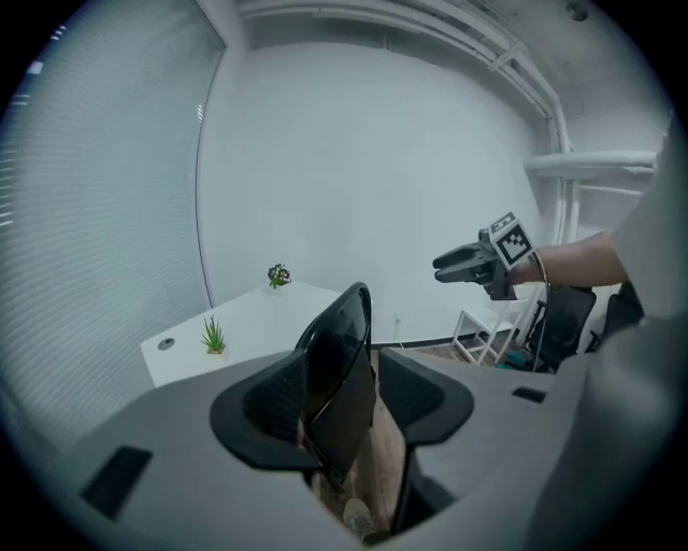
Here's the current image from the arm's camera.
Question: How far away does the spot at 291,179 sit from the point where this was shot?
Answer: 97.8 centimetres.

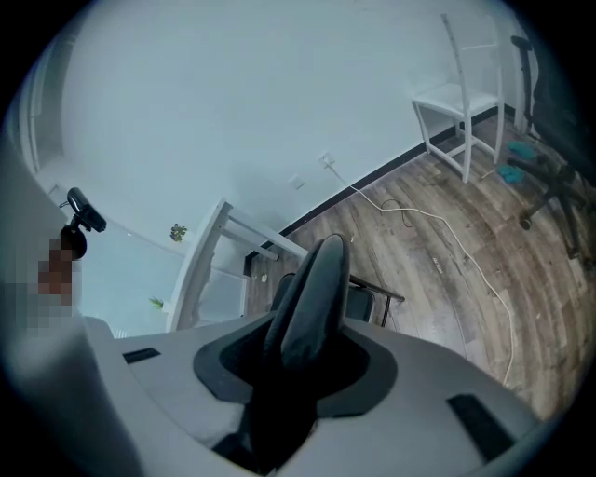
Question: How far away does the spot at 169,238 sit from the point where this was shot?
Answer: 107.1 centimetres.

